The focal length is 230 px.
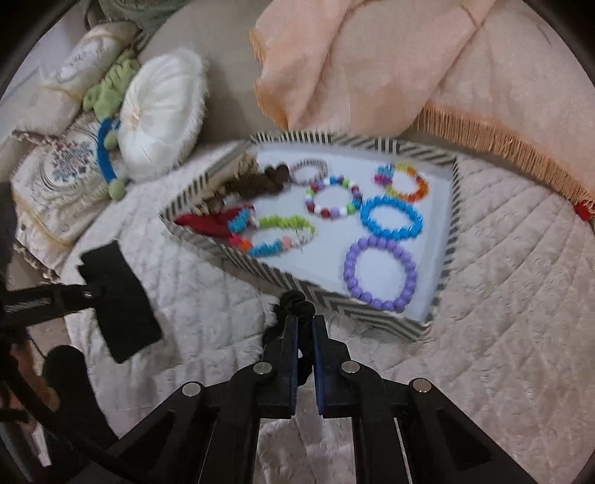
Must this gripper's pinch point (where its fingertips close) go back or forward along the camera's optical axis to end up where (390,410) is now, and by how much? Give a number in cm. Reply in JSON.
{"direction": "back", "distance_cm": 7.4}

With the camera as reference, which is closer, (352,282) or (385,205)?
(352,282)

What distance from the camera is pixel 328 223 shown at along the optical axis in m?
0.231

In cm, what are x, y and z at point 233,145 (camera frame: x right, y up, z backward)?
(-15.7, 28.4, -48.1)

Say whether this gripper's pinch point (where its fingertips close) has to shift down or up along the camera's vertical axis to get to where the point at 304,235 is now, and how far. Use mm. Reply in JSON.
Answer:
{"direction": "up", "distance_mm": 64}

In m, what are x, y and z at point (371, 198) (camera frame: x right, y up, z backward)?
(0.077, 0.069, -0.230)

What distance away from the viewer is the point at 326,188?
26.7 cm

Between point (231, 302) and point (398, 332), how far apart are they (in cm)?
14.4

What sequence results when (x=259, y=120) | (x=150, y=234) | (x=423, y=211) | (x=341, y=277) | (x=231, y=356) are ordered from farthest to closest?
(x=259, y=120) > (x=150, y=234) > (x=423, y=211) > (x=341, y=277) > (x=231, y=356)

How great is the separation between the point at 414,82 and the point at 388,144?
0.389ft

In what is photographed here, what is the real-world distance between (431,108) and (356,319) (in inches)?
12.72

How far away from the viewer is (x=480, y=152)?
0.250m

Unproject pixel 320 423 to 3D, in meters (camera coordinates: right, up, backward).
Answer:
(0.014, -0.105, -0.125)

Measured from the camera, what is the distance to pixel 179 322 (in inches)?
7.84

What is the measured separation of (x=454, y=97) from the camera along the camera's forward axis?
8.04 inches

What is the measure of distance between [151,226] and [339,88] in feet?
1.315

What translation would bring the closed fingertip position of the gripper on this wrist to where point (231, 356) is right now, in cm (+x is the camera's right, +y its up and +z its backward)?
(-5.6, -3.8, -4.0)

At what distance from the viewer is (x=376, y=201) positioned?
0.228m

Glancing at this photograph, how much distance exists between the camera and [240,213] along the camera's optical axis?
0.232 metres

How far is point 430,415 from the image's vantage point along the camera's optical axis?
5.0 centimetres

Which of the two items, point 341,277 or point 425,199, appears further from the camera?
point 425,199

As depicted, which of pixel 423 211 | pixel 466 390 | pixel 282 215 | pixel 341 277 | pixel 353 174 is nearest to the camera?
pixel 466 390

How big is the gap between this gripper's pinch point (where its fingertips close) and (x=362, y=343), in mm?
56

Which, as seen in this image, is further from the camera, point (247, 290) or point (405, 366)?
point (247, 290)

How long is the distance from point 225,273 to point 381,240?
15.4cm

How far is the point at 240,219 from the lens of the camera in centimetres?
22.5

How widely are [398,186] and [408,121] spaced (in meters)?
0.140
